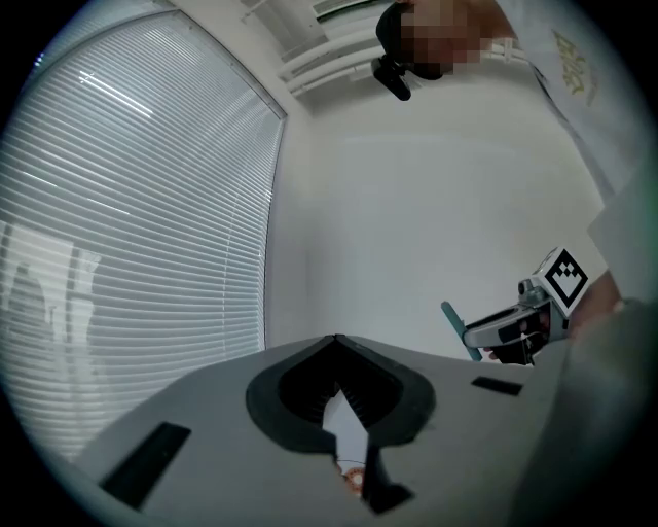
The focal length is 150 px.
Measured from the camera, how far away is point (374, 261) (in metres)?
0.70

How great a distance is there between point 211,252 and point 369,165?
0.90m

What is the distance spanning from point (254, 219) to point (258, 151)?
370 millimetres

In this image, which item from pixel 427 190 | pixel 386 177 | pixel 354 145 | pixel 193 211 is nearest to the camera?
pixel 193 211

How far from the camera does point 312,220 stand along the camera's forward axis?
35.70 inches

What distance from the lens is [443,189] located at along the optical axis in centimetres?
61.4

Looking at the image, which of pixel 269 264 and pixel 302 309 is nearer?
pixel 269 264

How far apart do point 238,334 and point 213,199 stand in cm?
47.9

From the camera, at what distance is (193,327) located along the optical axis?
0.34 metres

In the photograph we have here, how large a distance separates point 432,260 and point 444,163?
1.777 ft

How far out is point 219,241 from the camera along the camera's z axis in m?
0.46

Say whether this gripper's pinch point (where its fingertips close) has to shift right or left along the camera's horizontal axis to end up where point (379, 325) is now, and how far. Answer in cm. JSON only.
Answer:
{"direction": "right", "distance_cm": 21.2}

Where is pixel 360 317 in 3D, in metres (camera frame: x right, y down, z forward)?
(0.139, 0.256, 0.685)

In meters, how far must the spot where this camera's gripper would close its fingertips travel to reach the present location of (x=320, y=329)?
0.71

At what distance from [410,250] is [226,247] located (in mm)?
737

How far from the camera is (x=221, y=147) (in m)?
0.45

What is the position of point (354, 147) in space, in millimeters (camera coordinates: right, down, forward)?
(158, -756, 883)

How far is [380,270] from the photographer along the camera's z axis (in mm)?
686

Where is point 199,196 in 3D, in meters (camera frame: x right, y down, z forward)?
(-0.425, -0.216, 0.396)

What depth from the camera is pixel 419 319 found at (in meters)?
0.57

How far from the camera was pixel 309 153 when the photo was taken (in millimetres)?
1046

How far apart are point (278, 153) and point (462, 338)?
103.9cm

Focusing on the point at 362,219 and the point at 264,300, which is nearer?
the point at 264,300

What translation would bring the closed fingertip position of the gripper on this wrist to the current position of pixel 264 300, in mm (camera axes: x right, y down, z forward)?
(-266, 96, 466)

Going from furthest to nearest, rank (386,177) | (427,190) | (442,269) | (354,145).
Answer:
(354,145) → (386,177) → (427,190) → (442,269)

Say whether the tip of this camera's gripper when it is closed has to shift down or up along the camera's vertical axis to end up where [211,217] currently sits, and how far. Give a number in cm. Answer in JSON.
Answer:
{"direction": "up", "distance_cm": 20.2}

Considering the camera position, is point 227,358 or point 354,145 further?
point 354,145
